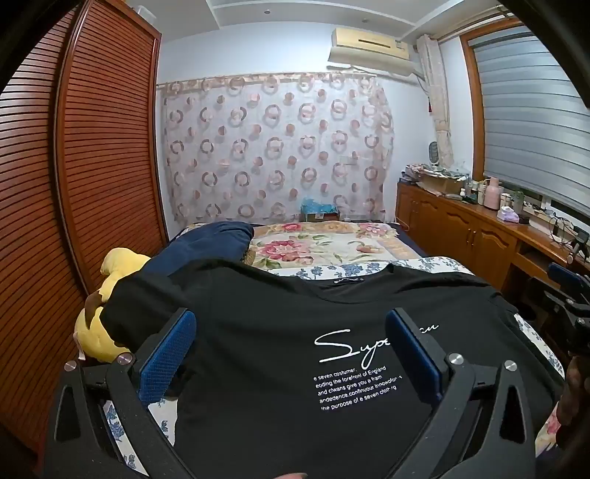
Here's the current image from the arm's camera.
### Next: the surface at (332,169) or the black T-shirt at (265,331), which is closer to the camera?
The black T-shirt at (265,331), by the look of it.

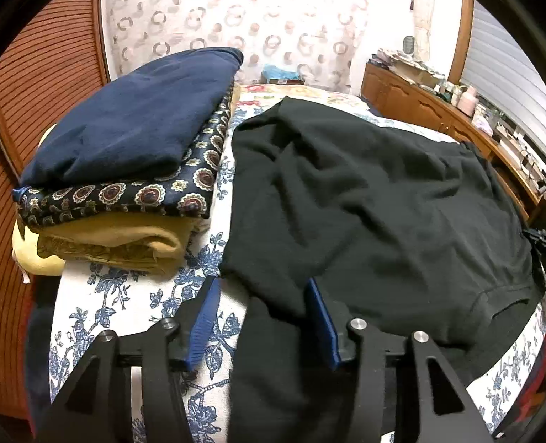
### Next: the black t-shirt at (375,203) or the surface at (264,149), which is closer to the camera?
The black t-shirt at (375,203), by the look of it.

